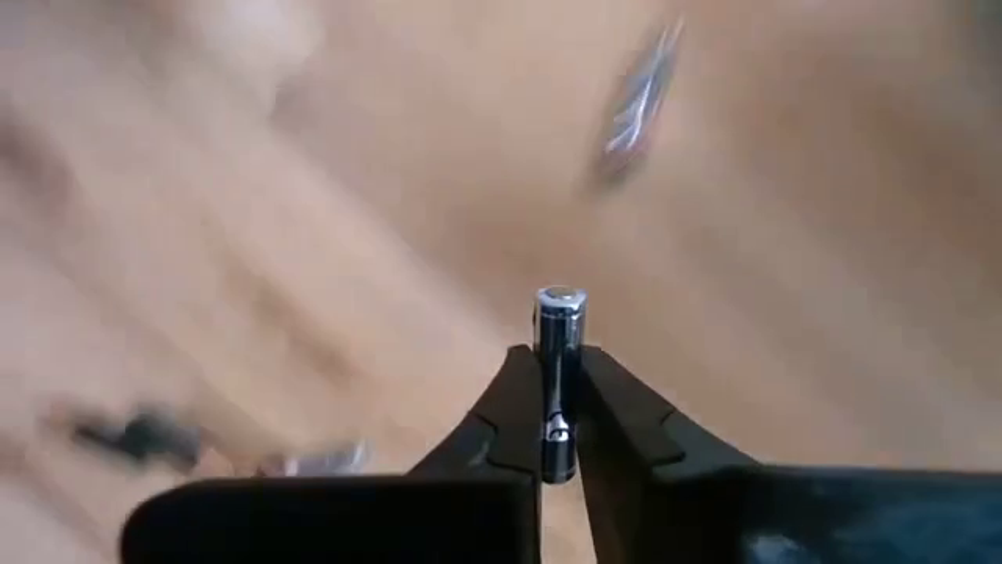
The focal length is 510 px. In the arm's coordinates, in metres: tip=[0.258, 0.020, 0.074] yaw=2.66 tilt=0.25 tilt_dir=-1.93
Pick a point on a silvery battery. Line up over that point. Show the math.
Silvery battery: at (559, 320)
Going straight down, the gripper lands at: (545, 306)
Gap right in the image ~ -0.002 m
Gap up in the image ~ 0.014 m, after correcting for the viewing angle (in raw pixels, the point is below the landing spot)
Image right, in the arm's axes = (cos(yaw), sin(yaw)) = (cos(2.66), sin(2.66)) = (-0.886, 0.463)
Image up, in the arm's axes = (-sin(yaw), cos(yaw)) = (-0.463, -0.886)
Move = gap right * image right + gap up * image up = -0.002 * (-0.886, 0.463) + 0.014 * (-0.463, -0.886) = (-0.005, -0.013) m
Goal = tip + move = (0.258, 0.020) + (-0.005, -0.013) = (0.253, 0.007) m
Length of the move = sqrt((-0.005)**2 + (-0.013)**2) = 0.014 m
Already lined up (within 0.02 m)? 0.014 < 0.02, so yes
